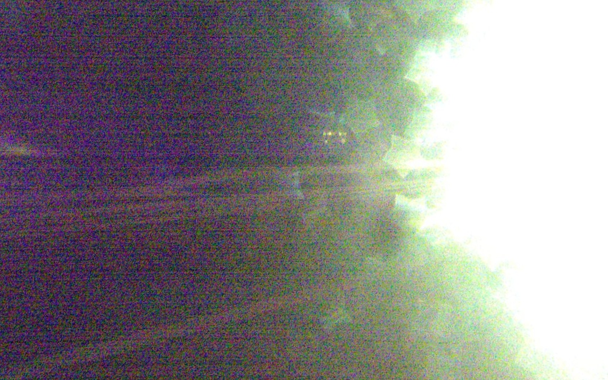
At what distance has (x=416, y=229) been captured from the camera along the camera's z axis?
34.2 feet

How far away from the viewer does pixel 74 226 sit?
22.6 feet

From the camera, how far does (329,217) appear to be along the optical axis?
34.3ft

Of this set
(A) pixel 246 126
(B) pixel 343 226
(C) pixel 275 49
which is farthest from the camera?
(A) pixel 246 126

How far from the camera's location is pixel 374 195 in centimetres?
1185

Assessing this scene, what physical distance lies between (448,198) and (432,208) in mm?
1160

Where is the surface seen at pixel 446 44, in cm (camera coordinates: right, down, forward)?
(1103, -1102, 4500)

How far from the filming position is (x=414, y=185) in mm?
13227

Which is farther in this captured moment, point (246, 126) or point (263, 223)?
point (246, 126)

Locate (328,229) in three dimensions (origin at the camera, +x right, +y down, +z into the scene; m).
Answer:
(0.41, 0.65, 10.05)

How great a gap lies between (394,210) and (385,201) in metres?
0.60

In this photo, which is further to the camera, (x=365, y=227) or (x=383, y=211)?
(x=383, y=211)

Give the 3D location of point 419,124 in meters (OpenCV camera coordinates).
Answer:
(5.73, -3.19, 29.12)

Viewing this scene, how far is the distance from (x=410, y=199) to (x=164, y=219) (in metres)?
7.21

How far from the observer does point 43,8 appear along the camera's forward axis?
10.5 m

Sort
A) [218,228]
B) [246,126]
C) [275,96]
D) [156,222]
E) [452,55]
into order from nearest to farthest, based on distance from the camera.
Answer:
[156,222]
[218,228]
[275,96]
[246,126]
[452,55]

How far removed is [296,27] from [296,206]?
48.5 ft

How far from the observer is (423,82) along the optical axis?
2869 cm

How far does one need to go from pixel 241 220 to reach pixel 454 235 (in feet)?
11.6

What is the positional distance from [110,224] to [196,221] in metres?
2.37

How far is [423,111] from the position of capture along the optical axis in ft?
95.0

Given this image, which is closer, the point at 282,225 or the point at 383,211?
the point at 282,225

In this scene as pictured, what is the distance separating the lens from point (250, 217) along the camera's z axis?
31.8 feet
